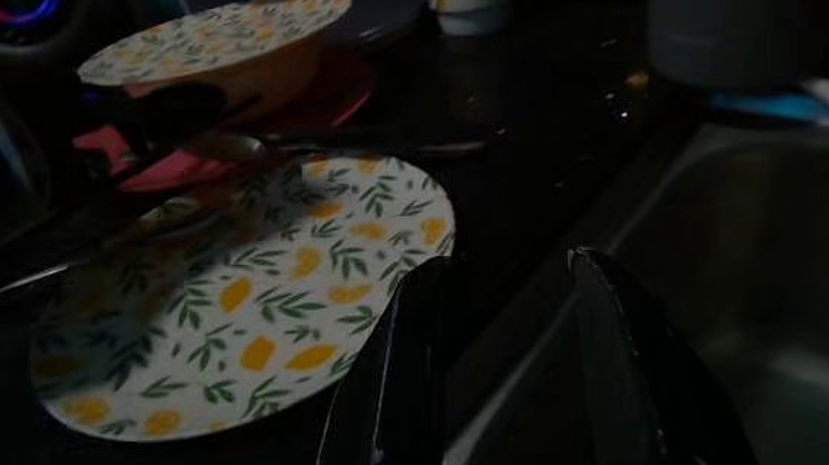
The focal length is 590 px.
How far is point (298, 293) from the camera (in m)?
0.271
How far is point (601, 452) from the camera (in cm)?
8.2
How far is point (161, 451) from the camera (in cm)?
21.1
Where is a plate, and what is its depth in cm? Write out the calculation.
Pixel: (190, 334)
Opposite edges: (62, 421), (428, 177)
Apparent size = √((428 − 62)² + (421 − 177)²) = 440 px
Physical size ≈ 19.1 cm
Distance = focal length × physical size / apparent size = 590 × 19.1 / 440 = 25.6 cm
